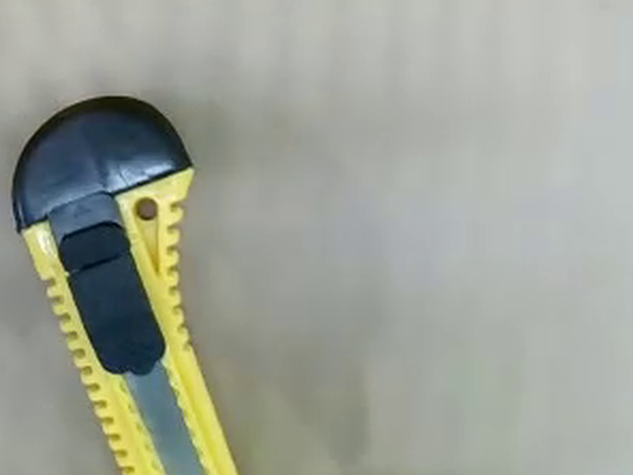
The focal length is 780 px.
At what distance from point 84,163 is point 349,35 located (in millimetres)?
61

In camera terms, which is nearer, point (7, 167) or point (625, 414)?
point (7, 167)

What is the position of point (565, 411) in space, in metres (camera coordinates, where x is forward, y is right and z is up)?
(0.180, 0.062, -0.040)

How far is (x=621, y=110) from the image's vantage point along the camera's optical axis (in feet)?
0.565

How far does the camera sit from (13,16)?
0.485ft

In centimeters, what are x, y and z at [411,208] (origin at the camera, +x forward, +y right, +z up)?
(16.7, 2.1, 0.6)

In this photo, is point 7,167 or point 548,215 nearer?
point 7,167

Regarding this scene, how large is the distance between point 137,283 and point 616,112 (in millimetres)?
115

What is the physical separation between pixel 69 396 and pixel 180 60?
0.076 metres

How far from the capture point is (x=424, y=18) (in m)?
0.162

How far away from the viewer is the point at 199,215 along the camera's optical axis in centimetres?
16.0

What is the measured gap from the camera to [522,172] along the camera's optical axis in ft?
0.558

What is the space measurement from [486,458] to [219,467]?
65mm

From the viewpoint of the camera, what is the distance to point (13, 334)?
0.156 meters

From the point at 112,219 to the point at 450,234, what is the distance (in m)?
0.073

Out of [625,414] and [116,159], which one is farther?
[625,414]

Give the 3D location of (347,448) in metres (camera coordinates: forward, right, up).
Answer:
(0.172, 0.008, -0.047)

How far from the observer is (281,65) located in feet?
0.520

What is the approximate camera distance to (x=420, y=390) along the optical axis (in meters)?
0.173

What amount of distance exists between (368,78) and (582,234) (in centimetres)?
6.1

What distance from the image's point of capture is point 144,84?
154 millimetres
